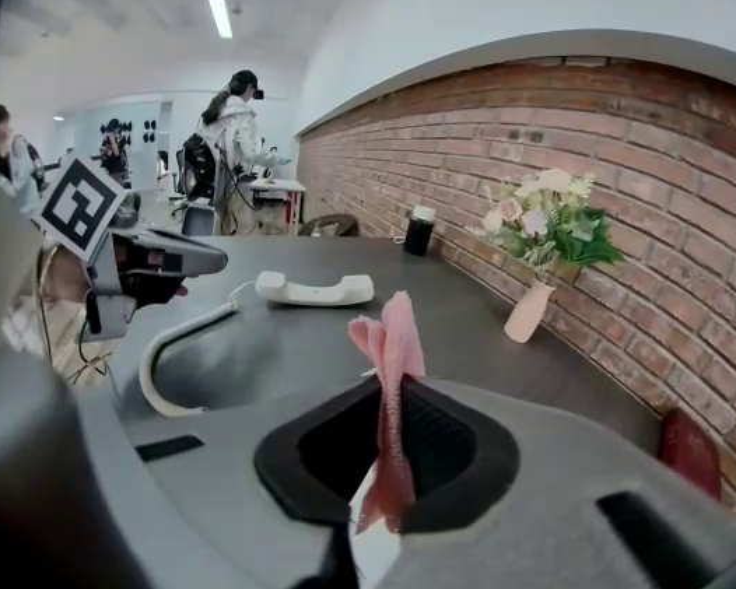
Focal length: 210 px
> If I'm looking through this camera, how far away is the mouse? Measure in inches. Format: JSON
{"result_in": null}
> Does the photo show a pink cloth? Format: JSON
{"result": true}
